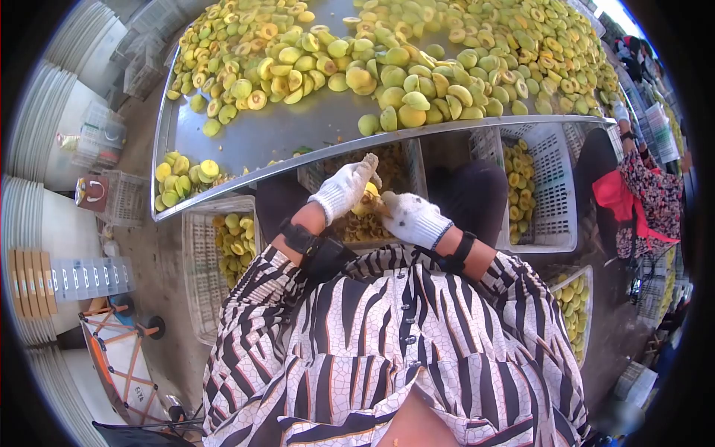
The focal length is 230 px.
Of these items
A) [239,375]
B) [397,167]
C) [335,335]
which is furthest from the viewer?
[397,167]

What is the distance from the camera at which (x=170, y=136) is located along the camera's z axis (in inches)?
23.58

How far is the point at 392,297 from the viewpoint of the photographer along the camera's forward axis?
0.31m

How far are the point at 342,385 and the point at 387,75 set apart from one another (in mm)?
569

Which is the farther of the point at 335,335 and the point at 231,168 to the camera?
the point at 231,168

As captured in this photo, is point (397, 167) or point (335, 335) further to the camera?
point (397, 167)

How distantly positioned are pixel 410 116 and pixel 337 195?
0.26 m

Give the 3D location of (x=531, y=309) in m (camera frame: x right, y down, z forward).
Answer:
(0.266, 0.123, 0.240)

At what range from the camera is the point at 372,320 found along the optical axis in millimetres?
241

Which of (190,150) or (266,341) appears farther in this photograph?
(190,150)

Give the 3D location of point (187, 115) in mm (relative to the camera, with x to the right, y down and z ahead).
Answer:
(-577, -391, 595)

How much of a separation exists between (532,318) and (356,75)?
1.901 feet

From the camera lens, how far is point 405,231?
0.37 meters

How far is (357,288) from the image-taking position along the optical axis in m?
0.30

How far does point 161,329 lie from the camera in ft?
2.96

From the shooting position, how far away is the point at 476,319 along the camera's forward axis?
0.23 m

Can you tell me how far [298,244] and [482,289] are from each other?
307 mm

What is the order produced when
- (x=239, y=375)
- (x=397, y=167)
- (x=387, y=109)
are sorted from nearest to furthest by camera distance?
(x=239, y=375), (x=387, y=109), (x=397, y=167)

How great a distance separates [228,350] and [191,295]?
668 millimetres

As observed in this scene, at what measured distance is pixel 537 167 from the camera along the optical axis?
0.75 m

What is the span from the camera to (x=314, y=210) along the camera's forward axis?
342 mm

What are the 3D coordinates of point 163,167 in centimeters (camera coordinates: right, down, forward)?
(-55.7, -17.3, 50.2)

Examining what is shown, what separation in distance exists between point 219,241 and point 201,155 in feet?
1.46
